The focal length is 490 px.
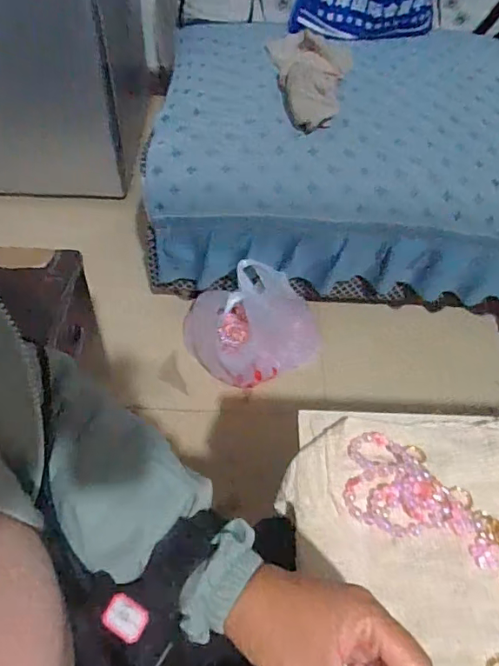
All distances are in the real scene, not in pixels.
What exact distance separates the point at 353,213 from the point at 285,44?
16.25 inches

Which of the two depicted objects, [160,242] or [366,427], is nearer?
[366,427]

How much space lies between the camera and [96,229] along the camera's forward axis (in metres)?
1.46

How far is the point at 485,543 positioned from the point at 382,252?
2.089 feet

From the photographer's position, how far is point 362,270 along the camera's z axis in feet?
3.37

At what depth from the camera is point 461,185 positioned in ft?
2.86

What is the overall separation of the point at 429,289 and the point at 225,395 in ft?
1.66

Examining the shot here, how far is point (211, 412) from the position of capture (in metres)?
1.09

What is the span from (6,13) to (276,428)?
1.19 m

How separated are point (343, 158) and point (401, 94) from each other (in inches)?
7.94

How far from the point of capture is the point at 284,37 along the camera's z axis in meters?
1.03

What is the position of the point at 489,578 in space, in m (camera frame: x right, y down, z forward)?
(0.204, 0.209, 0.426)

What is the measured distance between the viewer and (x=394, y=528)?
0.44 meters

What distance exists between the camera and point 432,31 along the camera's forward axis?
3.496 feet

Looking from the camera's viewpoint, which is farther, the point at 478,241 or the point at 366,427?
the point at 478,241

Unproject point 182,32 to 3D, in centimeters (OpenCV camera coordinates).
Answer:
(-16.7, -74.8, 120.0)

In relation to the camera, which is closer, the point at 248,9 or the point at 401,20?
the point at 401,20

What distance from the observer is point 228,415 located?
1.12 metres

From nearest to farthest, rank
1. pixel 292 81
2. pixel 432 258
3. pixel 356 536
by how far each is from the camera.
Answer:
pixel 356 536, pixel 292 81, pixel 432 258

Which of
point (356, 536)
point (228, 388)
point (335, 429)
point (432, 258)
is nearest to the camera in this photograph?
point (356, 536)

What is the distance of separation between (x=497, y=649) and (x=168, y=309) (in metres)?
0.99

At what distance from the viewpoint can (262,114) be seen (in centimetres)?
87.8

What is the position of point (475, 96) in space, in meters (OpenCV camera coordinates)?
(0.454, -0.473, 0.961)
